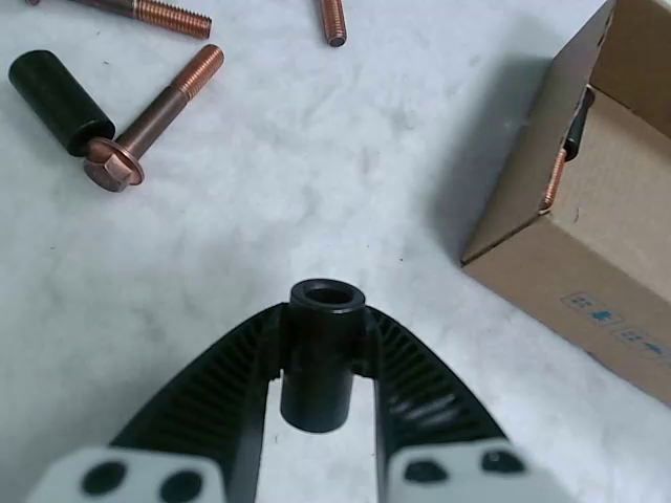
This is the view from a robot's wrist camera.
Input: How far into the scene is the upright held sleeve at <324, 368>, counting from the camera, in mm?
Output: About 121 millimetres.
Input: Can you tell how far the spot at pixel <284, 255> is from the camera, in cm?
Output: About 17 centimetres.
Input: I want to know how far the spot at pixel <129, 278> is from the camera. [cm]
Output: About 16 centimetres.
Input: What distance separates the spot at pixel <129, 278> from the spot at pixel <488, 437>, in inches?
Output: About 5 inches.
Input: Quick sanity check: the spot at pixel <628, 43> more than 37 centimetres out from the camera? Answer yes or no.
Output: No.
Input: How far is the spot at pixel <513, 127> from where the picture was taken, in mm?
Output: About 230 millimetres.
